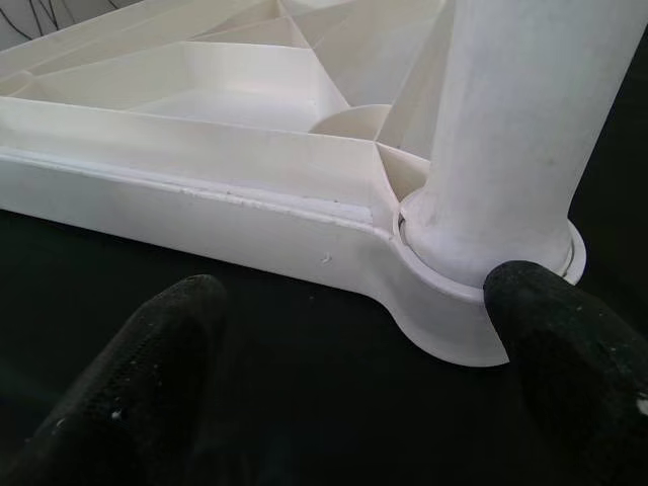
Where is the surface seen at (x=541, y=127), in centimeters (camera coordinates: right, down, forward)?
(4.2, -2.2, 8.0)

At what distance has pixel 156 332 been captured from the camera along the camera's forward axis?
0.069m

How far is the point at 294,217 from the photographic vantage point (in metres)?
0.128

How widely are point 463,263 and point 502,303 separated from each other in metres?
0.016

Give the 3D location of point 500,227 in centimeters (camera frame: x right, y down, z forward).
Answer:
(4.0, -0.3, 9.4)

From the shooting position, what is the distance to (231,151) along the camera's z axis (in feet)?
0.445

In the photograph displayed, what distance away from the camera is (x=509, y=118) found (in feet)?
0.264

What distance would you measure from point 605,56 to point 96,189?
0.164 meters

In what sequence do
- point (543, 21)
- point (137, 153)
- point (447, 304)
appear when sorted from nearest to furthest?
point (543, 21)
point (447, 304)
point (137, 153)

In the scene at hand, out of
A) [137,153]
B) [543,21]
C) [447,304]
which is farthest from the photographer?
[137,153]

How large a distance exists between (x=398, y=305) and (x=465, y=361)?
2.5 cm

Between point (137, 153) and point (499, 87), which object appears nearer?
point (499, 87)

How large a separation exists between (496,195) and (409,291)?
38 millimetres

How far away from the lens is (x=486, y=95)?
80 mm

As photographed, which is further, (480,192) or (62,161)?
(62,161)

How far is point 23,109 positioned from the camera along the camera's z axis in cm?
16.4

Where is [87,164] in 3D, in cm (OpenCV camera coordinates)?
(-9.2, -2.9, 16.1)

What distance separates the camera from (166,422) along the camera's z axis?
0.066 metres

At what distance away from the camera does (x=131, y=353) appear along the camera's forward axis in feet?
0.210

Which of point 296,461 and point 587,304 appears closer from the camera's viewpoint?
point 587,304

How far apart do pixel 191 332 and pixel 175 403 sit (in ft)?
0.042

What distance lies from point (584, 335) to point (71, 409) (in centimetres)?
7.8

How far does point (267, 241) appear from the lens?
141mm
